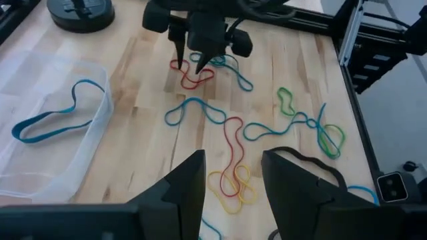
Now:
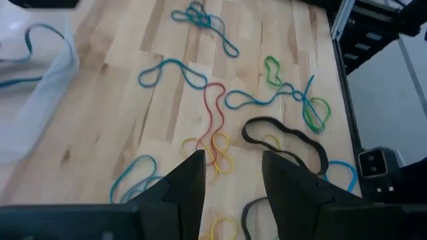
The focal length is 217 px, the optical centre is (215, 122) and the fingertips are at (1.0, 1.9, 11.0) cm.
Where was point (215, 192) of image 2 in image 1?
[240, 222]
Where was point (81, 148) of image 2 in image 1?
[119, 185]
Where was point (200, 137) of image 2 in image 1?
[223, 169]
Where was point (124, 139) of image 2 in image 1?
[155, 175]
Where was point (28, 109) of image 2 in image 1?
[79, 150]
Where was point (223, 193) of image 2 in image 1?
[248, 223]
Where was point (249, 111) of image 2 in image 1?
[267, 142]
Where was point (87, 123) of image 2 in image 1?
[123, 162]
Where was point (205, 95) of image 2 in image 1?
[225, 129]
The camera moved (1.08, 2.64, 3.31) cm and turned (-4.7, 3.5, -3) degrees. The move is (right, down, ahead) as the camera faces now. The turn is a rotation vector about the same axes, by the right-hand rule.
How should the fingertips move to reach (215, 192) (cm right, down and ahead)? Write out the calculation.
Same point in image 1: (240, 222)
Lens distortion: small
With the camera's turn undone = (240, 222) rotated by (4.7, -3.5, 3) degrees = (221, 202)
Shift in y = 202 - 192 = 10 px
Pixels from centre = 202 - 122 = 80 px
Depth = (focal length * move down - pixels from centre * move ahead) / shift = (217 * 2.64 - 80 * 3.31) / 10 = (572.88 - 264.8) / 10 = 308.08 / 10 = 30.8 cm
Right of the camera = (x - centre x) * depth / focal length = (215 - 215) * 30.8 / 217 = 0.0 cm
Down from the camera = (y - centre y) * depth / focal length = (192 - 122) * 30.8 / 217 = 9.9 cm
Offset = (right, down, depth) - fingertips = (0.0, 9.9, 30.8) - (1.0, 1.9, 11.0) = (-1.0, 8.0, 19.8) cm
Would the fingertips close on that exact spot? no
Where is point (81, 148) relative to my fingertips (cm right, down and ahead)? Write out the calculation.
Same point in image 1: (119, 185)
Lens distortion: small
With the camera's turn undone = (119, 185) rotated by (4.7, -3.5, 3) degrees = (102, 162)
Shift in x = 102 - 81 = 21 px
Pixels from centre = 102 - 215 = -113 px
Depth = (focal length * move right - pixels from centre * move ahead) / shift = (217 * 1.08 - (-113) * 3.31) / 21 = (234.36 - (-374.03)) / 21 = 608.39 / 21 = 29.0 cm
Right of the camera ≈ -18.1 cm
Down from the camera ≈ 3.6 cm
Offset = (right, down, depth) - fingertips = (-18.1, 3.6, 29.0) - (1.0, 1.9, 11.0) = (-19.1, 1.7, 18.0) cm
Would the fingertips close on that exact spot? no
